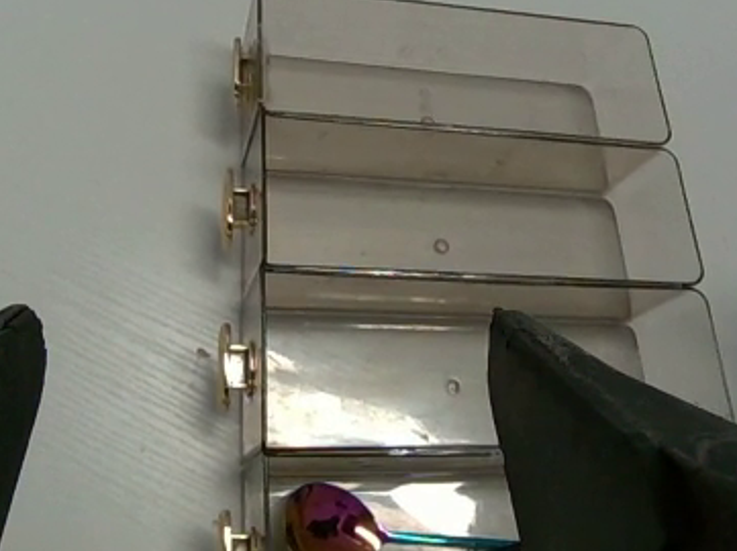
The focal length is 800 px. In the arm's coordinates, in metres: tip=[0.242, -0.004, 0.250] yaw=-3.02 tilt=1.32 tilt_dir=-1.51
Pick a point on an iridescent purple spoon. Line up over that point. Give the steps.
Iridescent purple spoon: at (335, 535)
Going straight down, the gripper lands at: (161, 491)
Gap right in the image ≈ 0.074 m
Gap up in the image ≈ -0.020 m
Image right, in the arm's axes = (cos(yaw), sin(yaw)) = (cos(-3.02), sin(-3.02)) = (-0.993, -0.121)
Image up, in the arm's axes = (-sin(yaw), cos(yaw)) = (0.121, -0.993)
Move = gap right × image right + gap up × image up = 0.074 × (-0.993, -0.121) + (-0.020) × (0.121, -0.993) = (-0.076, 0.011) m
Target = tip + move = (0.242, -0.004) + (-0.076, 0.011) = (0.166, 0.007) m
Distance to move = √((-0.076)² + 0.011²) = 0.077 m
Lined up before the move (within 0.02 m)? 0.077 ≥ 0.02, so no
